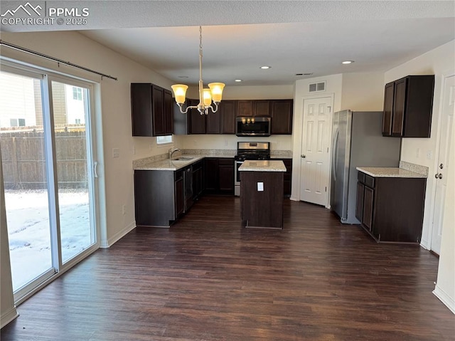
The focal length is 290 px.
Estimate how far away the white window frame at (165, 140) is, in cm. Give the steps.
Edge pixels: (156, 140), (172, 139)
Real span ≈ 33.9 cm
Span in pixels = √((172 − 156)² + (140 − 139)²) = 16 px
Distance = focal length × real span / span in pixels = 290 × 33.9 / 16 = 614.4 cm
